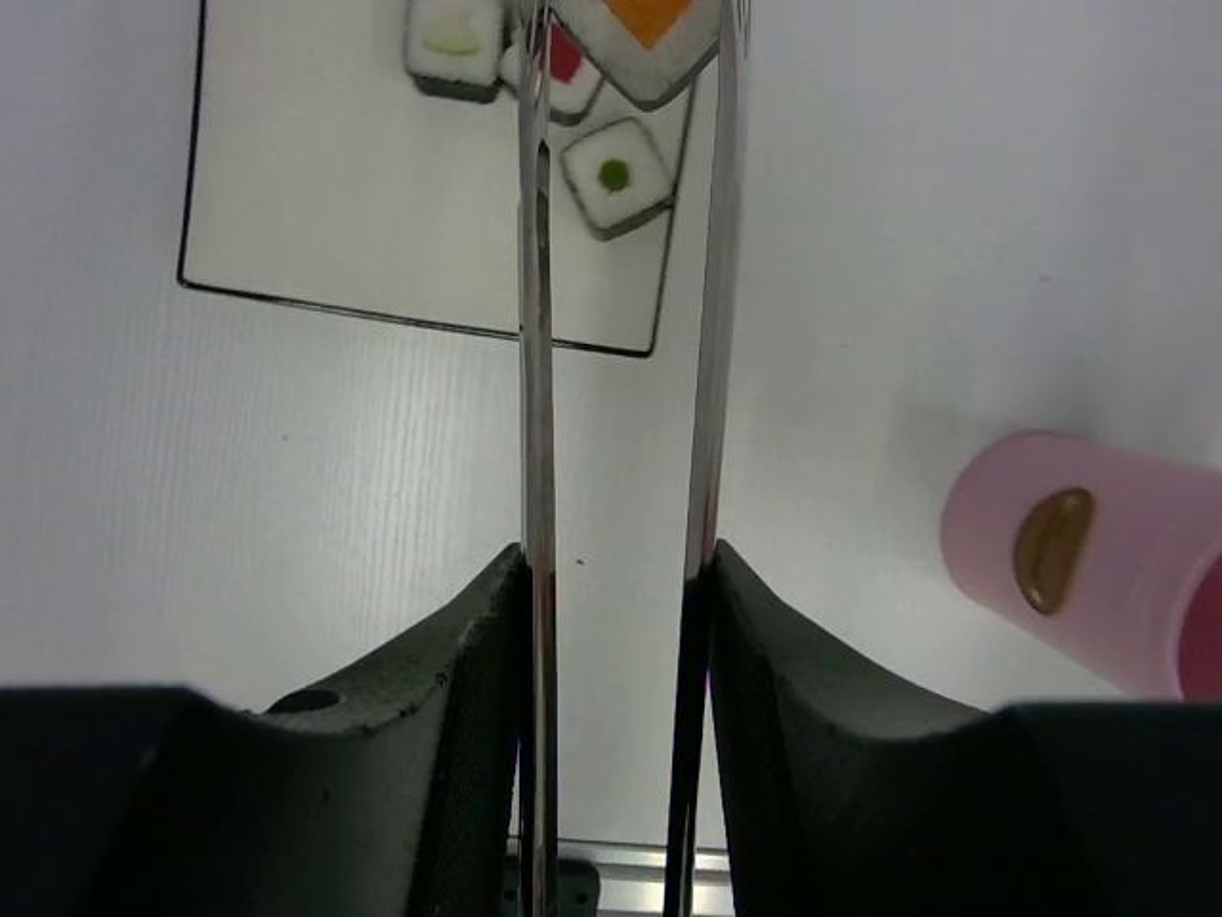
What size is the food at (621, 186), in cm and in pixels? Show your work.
True span: about 4.5 cm
Edge pixels: (594, 131), (640, 224)
Span in the image = sqrt((640 - 594)^2 + (224 - 131)^2) = 104 px
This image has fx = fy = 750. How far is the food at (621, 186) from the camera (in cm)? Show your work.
Depth = focal length * true span / span in the image = 750 * 4.5 / 104 = 32.5 cm
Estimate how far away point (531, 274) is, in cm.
36.0
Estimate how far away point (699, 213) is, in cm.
36.8
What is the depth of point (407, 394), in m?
0.37
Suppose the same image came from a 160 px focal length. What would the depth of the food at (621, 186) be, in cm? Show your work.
Depth = focal length * true span / span in the image = 160 * 4.5 / 104 = 6.9 cm
